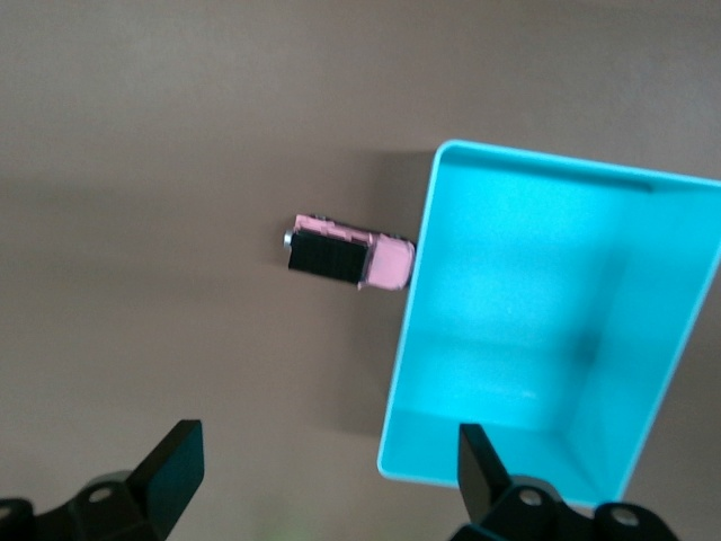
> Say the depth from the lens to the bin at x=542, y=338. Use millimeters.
Close to 481 mm.
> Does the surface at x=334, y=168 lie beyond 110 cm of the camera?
Nope
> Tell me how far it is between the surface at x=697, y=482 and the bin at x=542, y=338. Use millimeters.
Close to 285 mm.
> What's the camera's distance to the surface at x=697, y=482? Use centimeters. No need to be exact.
Roughly 53 cm from the viewpoint.
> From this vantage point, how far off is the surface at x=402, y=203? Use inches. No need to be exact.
It's 18 in away.
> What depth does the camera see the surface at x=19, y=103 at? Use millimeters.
I'd say 437 mm.
